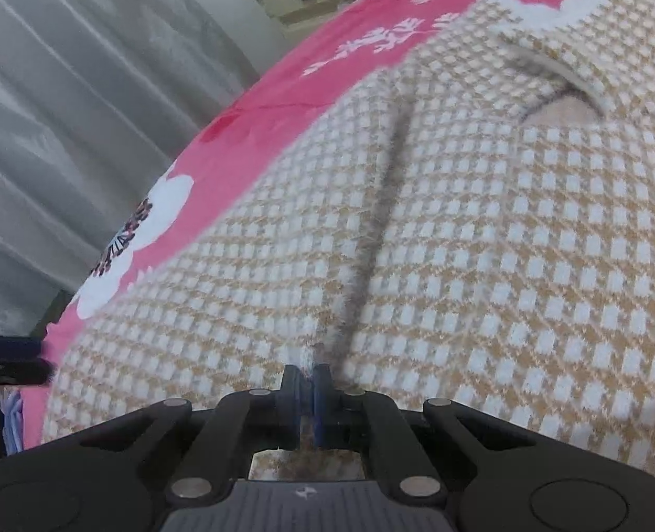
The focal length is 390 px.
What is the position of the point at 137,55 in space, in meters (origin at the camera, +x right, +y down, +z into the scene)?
(-0.555, -0.639, 0.956)

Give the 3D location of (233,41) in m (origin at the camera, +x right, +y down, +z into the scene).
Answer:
(-0.316, -0.787, 1.188)

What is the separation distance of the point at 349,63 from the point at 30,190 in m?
1.04

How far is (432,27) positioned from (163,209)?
12.51 inches

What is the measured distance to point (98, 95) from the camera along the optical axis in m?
0.95

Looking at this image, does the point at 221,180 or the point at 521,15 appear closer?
the point at 521,15

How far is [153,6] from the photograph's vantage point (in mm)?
946

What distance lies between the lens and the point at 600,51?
0.19 meters

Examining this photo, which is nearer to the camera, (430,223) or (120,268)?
(430,223)

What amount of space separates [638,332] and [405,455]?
110mm

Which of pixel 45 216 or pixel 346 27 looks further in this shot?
pixel 45 216

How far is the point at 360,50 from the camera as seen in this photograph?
355mm

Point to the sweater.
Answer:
(492, 235)

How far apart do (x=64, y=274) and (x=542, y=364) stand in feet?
4.22

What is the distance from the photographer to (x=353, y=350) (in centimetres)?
17.1

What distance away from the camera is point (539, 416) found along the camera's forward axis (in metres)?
0.12

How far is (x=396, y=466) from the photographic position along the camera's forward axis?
0.06m

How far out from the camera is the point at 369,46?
35.0 cm
